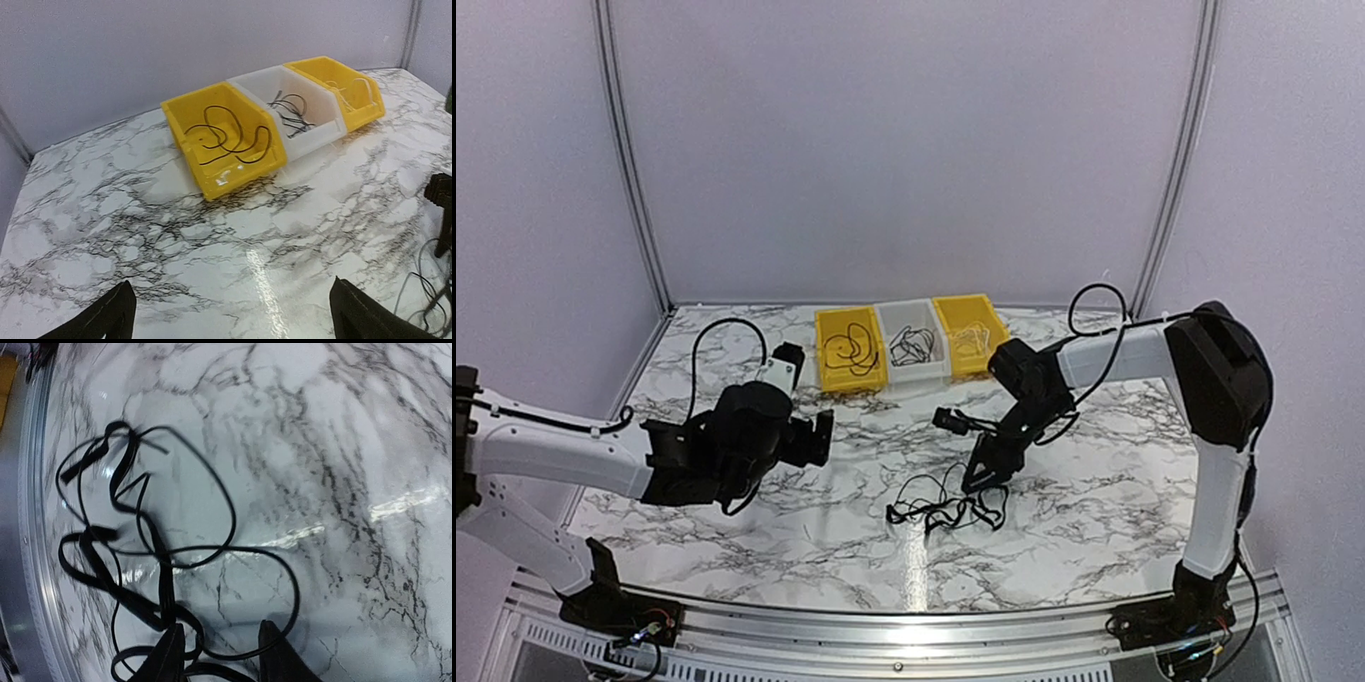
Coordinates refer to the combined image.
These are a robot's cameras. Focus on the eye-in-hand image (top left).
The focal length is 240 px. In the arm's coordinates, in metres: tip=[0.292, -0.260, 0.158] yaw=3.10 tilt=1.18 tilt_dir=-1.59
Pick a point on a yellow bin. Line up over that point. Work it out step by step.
Yellow bin: at (243, 176)
Where the gripper would land: (244, 329)
Gap right in the picture ≈ 0.006 m
Gap up in the picture ≈ 0.174 m
Picture right, in the arm's axes = (cos(yaw), sin(yaw)) = (cos(3.10), sin(3.10)) = (-0.999, 0.042)
Picture up, in the arm's axes = (-sin(yaw), cos(yaw)) = (-0.042, -0.999)
Move = gap right × picture right + gap up × picture up = 0.006 × (-0.999, 0.042) + 0.174 × (-0.042, -0.999) = (-0.013, -0.174) m
Goal = tip + move = (0.292, -0.260) + (-0.013, -0.174) = (0.279, -0.434) m
Distance to move = √((-0.013)² + (-0.174)²) = 0.174 m
Already lined up (within 0.02 m)? 0.174 ≥ 0.02, so no
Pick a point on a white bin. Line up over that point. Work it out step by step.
White bin: at (314, 141)
Where the gripper would land: (244, 329)
Gap right in the picture ≈ 0.112 m
Gap up in the picture ≈ 0.231 m
Picture right, in the arm's axes = (cos(yaw), sin(yaw)) = (cos(3.10), sin(3.10)) = (-0.999, 0.042)
Picture up, in the arm's axes = (-sin(yaw), cos(yaw)) = (-0.042, -0.999)
Move = gap right × picture right + gap up × picture up = 0.112 × (-0.999, 0.042) + 0.231 × (-0.042, -0.999) = (-0.122, -0.226) m
Goal = tip + move = (0.292, -0.260) + (-0.122, -0.226) = (0.170, -0.486) m
Distance to move = √((-0.122)² + (-0.226)²) = 0.257 m
Already lined up (within 0.02 m)? 0.257 ≥ 0.02, so no
